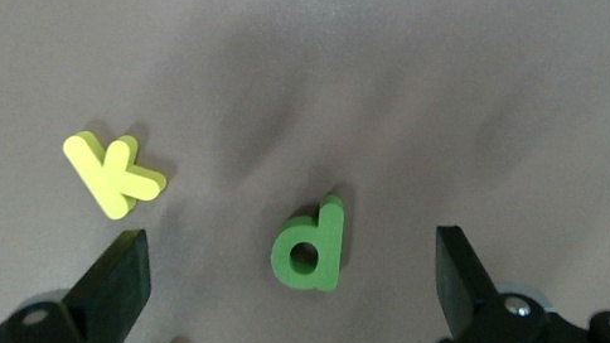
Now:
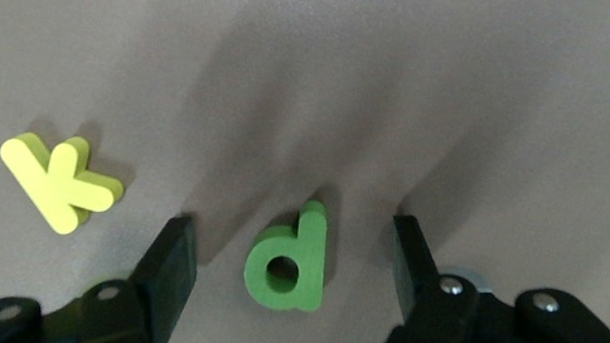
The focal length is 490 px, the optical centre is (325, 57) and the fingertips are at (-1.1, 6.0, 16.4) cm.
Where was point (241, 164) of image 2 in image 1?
[270, 161]
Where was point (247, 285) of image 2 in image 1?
[273, 267]
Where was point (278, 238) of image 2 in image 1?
[301, 227]
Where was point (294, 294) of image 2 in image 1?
[314, 276]
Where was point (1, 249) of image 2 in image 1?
[59, 231]
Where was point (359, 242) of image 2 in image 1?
[372, 232]
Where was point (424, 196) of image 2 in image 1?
[429, 191]
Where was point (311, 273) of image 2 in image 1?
[330, 257]
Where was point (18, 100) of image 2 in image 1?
[76, 102]
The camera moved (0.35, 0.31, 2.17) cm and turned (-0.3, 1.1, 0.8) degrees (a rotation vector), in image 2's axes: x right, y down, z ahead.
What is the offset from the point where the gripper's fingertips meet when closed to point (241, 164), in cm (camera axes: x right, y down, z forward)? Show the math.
Match in image 1: (270, 161)
Lens distortion: small
Without the rotation = (270, 161) rotated by (0.3, -1.1, -0.8) degrees = (262, 159)
Disparity in x = 262 - 241 = 21 px
Pixels from centre = 262 - 325 = -63 px
Depth = (focal length * move right - pixels from centre * move ahead) / disparity = (490 * 0.35 - (-63) * 2.17) / 21 = (171.5 - (-136.71)) / 21 = 308.21 / 21 = 14.7 cm
Right of the camera = (x - centre x) * depth / focal length = (241 - 325) * 14.7 / 490 = -2.5 cm
Down from the camera = (y - centre y) * depth / focal length = (164 - 57) * 14.7 / 490 = 3.2 cm
From the fingertips = (right, down, depth) - fingertips = (-2.5, 3.2, 14.7) - (-1.1, 6.0, 16.4) = (-1.4, -2.8, -1.7) cm
Is that point where the fingertips would close? no
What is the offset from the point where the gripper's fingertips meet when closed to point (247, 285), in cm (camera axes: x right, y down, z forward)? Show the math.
Match in image 1: (273, 267)
Lens distortion: small
Without the rotation = (273, 267) rotated by (0.3, -1.1, -0.8) degrees = (267, 265)
Disparity in x = 267 - 247 = 20 px
Pixels from centre = 267 - 325 = -58 px
Depth = (focal length * move right - pixels from centre * move ahead) / disparity = (490 * 0.35 - (-58) * 2.17) / 20 = (171.5 - (-125.86)) / 20 = 297.36 / 20 = 14.9 cm
Right of the camera = (x - centre x) * depth / focal length = (247 - 325) * 14.9 / 490 = -2.4 cm
Down from the camera = (y - centre y) * depth / focal length = (285 - 57) * 14.9 / 490 = 6.9 cm
From the fingertips = (right, down, depth) - fingertips = (-2.4, 6.9, 14.9) - (-1.1, 6.0, 16.4) = (-1.3, 0.9, -1.5) cm
Is that point where the fingertips would close? yes
